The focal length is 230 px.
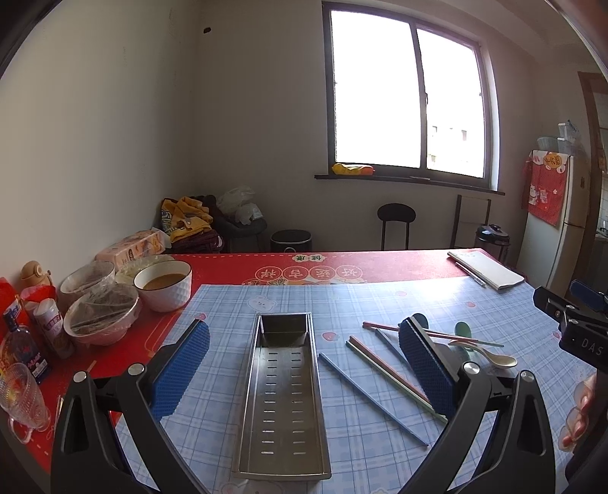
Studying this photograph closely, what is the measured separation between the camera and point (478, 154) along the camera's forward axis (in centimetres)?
138.1

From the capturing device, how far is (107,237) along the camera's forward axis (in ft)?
2.03

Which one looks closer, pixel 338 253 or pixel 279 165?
pixel 338 253

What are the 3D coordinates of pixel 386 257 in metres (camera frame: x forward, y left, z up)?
(0.712, -0.269, -0.014)

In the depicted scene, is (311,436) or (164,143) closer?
(311,436)

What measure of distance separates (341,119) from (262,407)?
1.55m

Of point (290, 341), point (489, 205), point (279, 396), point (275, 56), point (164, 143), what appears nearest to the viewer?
point (279, 396)

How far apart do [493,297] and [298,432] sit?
0.56m

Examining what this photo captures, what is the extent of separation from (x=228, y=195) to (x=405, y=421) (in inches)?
47.81

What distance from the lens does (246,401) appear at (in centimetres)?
25.5

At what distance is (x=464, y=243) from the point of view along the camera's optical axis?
1.49 meters

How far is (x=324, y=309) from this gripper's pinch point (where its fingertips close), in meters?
0.36

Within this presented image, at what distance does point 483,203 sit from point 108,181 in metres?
2.23

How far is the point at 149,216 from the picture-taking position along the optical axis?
88.9 centimetres

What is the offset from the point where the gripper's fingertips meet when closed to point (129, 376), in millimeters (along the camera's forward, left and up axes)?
(-74, 60, -9)

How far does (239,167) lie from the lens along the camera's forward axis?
4.296 feet

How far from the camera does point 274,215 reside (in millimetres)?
1419

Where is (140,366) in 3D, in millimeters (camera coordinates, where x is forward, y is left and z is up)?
(64, 60, -42)

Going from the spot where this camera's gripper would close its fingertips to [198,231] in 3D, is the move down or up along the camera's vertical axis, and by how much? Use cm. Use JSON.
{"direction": "up", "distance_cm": 12.4}

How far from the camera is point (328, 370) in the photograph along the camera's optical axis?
32.4 cm

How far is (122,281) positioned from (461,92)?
2326 millimetres

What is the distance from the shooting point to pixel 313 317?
0.45 metres

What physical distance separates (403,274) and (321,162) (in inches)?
37.06

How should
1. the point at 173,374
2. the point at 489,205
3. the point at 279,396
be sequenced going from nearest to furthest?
1. the point at 173,374
2. the point at 279,396
3. the point at 489,205

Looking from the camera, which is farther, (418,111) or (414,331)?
(418,111)

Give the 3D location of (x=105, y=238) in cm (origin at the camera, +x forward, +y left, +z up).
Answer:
(60.9, 69.2, 5.1)

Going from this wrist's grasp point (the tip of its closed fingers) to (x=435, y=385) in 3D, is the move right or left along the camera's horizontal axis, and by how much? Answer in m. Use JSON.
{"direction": "right", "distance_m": 0.050}
